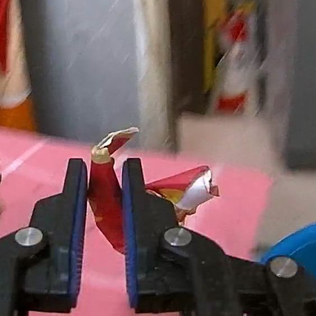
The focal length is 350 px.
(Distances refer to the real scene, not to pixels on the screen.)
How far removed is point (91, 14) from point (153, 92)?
222mm

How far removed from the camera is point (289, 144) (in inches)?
44.29

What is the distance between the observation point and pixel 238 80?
1562mm

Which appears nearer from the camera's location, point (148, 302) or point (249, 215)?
point (148, 302)

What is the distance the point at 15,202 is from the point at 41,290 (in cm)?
26.3

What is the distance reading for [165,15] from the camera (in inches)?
27.37

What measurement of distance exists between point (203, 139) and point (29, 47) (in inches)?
34.46

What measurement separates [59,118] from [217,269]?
0.81 metres

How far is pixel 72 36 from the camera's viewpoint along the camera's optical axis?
71.7 cm

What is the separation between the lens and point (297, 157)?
1144 mm

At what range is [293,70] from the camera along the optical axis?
38.99 inches

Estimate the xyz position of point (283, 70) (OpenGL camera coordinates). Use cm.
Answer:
(45.1, 28.4, -112.8)

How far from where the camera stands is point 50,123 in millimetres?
847

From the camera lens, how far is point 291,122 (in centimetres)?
107.9

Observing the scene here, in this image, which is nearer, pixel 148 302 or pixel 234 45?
pixel 148 302

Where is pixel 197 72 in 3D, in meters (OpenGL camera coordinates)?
(0.186, 0.386, -1.532)

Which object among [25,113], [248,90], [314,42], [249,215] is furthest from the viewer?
[248,90]
